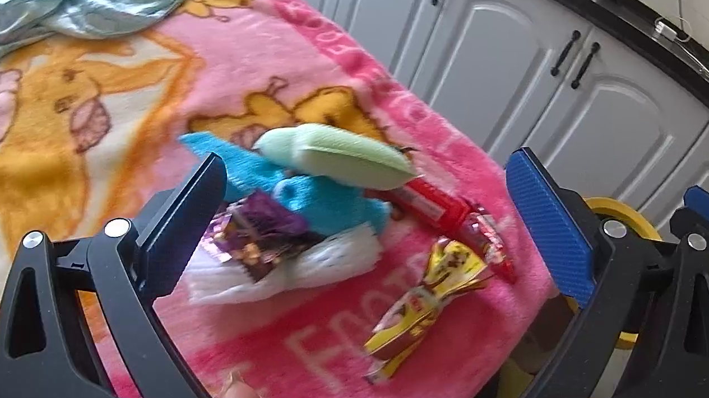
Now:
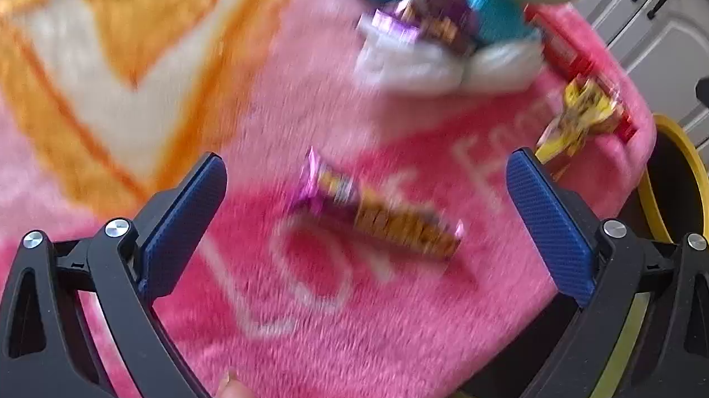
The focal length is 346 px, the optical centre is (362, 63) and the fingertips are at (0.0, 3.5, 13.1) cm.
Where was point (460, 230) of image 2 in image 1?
out of view
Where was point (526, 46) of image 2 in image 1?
[359, 237]
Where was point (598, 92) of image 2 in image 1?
[463, 252]
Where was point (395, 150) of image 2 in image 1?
[229, 349]
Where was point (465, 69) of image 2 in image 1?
[287, 275]
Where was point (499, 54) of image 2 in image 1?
[326, 252]
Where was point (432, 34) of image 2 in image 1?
[238, 259]
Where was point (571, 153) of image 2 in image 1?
[415, 333]
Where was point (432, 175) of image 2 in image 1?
[265, 367]
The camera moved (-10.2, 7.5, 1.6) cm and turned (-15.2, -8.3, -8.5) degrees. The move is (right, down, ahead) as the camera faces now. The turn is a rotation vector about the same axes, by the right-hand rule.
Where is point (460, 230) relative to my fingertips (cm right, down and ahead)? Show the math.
Match in image 1: out of view, so can't triangulate
Depth by eye: about 16.6 cm
Right of the camera: about 5.3 cm
Down from the camera: about 9.1 cm
From the fingertips = (right, down, depth) - fingertips = (5.3, 9.1, 16.6) - (0.0, 3.5, 13.1) = (5.3, 5.6, 3.5) cm
Would closing now pinch that exact spot? no
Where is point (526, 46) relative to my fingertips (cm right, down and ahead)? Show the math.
Match in image 1: (359, 237)
Lens distortion: too large to triangulate
Depth by eye: about 22.8 cm
Right of the camera: about 11.8 cm
Down from the camera: about -1.2 cm
From the fingertips = (right, down, depth) - fingertips = (11.8, -1.2, 22.8) - (0.0, 3.5, 13.1) = (11.8, -4.7, 9.7) cm
Would closing now pinch that exact spot? no
